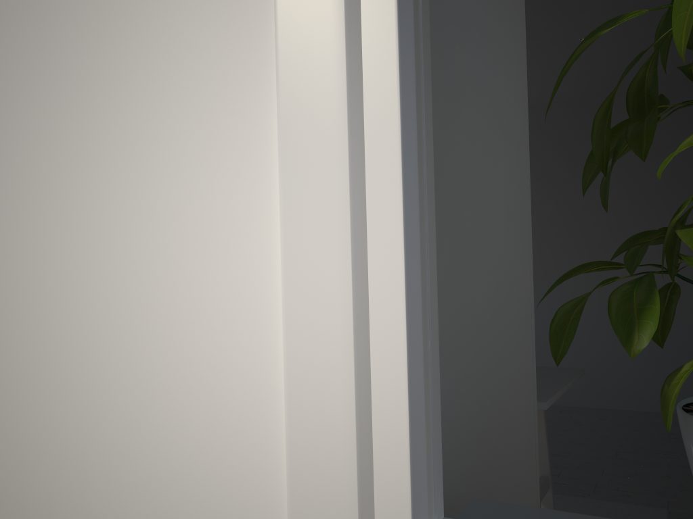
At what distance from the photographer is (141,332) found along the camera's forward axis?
0.36 metres

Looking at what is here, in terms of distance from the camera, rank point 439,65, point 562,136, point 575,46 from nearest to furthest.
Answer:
point 439,65
point 575,46
point 562,136

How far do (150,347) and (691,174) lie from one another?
5110 mm

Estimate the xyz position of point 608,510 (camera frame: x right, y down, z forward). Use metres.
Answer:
(1.17, 1.02, 2.68)

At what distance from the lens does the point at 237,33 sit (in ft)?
1.06

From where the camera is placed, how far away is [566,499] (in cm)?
282

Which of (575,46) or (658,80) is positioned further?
(658,80)

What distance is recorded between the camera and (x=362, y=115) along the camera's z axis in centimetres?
28

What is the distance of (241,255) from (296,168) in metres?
0.06

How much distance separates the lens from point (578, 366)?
4.98 meters

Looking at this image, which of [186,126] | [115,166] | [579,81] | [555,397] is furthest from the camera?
[579,81]

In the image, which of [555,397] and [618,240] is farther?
[618,240]

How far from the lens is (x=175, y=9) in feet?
1.14

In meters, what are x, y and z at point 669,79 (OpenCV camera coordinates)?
(2.48, -1.56, 4.60)

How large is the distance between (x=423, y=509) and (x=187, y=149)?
0.75 ft

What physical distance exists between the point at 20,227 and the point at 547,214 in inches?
200

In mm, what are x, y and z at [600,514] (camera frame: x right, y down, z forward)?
(1115, 1018, 2631)

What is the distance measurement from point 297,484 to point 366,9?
0.23 m

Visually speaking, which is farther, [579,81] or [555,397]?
[579,81]

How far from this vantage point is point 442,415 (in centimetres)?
58

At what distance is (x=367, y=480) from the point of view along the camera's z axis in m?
0.28

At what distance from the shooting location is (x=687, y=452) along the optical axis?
37 centimetres

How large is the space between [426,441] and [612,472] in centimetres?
342
